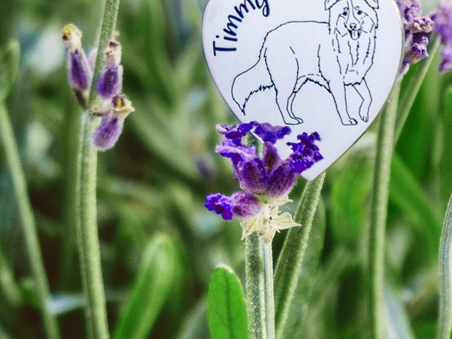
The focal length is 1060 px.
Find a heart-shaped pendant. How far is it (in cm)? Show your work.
Pixel: (305, 55)
Edges: (203, 26), (394, 81)
Span in pixels = sqrt((394 - 203)^2 + (81 - 26)^2) = 199 px
True span ≈ 2.6 cm
Depth = focal length * true span / span in pixels = 1060 * 2.6 / 199 = 13.8 cm
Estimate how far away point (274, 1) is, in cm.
13.6
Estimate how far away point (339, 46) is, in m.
0.136
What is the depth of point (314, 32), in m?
0.137
